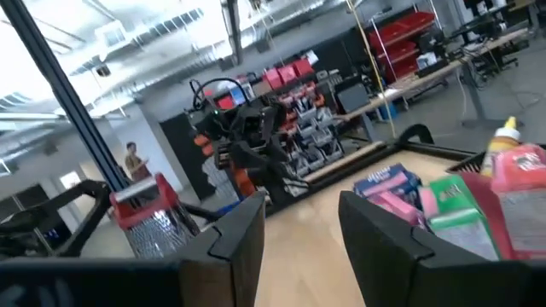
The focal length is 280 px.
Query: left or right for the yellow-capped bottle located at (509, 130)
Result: right
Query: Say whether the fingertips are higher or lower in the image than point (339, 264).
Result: higher
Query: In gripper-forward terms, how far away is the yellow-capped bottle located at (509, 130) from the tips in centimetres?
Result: approximately 28.7 cm
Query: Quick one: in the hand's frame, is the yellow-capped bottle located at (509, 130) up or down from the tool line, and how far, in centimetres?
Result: down: 5.1 cm
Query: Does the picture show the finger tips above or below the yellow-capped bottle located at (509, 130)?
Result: below
